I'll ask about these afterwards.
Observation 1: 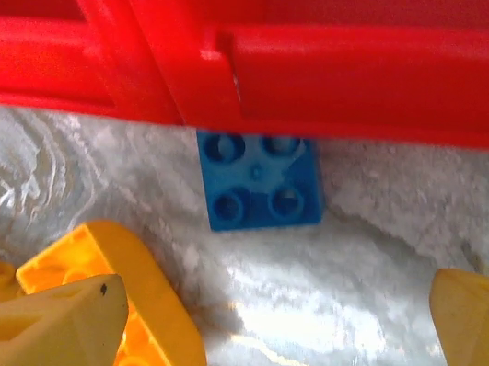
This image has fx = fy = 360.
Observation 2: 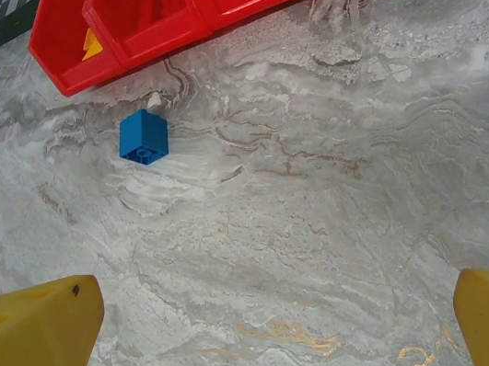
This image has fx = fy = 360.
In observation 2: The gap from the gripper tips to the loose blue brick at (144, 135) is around 26.6 cm.
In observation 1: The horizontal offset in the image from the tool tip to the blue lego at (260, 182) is 0.5 cm left.
